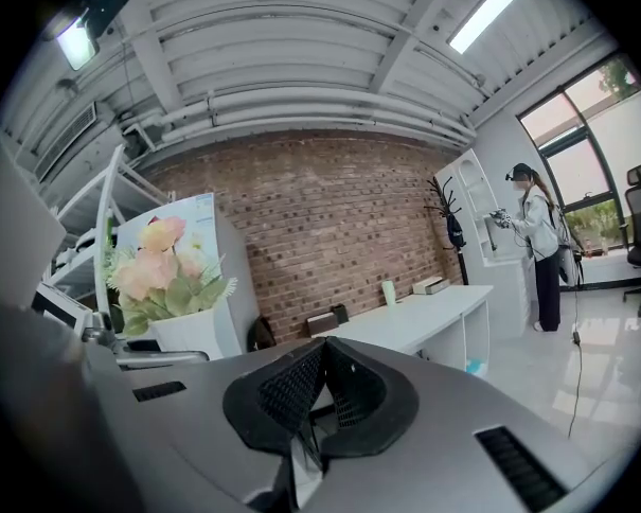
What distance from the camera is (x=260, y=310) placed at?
1.082 meters

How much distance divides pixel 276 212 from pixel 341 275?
2.323 feet

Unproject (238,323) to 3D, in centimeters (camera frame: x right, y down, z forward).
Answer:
(-31.8, 26.0, 55.6)

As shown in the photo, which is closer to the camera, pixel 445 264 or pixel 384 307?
pixel 384 307

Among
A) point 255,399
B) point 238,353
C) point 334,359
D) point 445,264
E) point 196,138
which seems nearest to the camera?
point 255,399

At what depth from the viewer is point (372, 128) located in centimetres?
152.9

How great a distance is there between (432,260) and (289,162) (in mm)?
1653

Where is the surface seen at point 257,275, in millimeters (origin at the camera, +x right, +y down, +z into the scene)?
(-454, 134, 1116)

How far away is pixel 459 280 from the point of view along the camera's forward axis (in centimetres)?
145.4

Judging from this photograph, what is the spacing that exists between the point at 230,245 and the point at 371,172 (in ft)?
4.619

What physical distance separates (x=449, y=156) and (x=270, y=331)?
315.1 centimetres

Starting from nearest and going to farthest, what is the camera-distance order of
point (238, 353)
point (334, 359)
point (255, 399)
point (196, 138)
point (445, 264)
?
point (255, 399)
point (334, 359)
point (238, 353)
point (196, 138)
point (445, 264)

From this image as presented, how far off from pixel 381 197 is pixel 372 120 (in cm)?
89.4

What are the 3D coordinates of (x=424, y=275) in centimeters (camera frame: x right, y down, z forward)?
(99.8, 17.5, 136.8)

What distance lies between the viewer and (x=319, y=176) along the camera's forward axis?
131.8cm

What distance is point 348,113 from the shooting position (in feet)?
4.065

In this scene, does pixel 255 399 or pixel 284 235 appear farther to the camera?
pixel 284 235

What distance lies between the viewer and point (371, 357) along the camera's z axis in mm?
73

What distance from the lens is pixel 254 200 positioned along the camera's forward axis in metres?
1.189

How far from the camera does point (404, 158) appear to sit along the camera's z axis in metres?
1.559

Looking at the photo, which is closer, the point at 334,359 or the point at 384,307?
the point at 334,359

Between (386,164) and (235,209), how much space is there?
1.513m

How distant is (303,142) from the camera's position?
135.2 centimetres
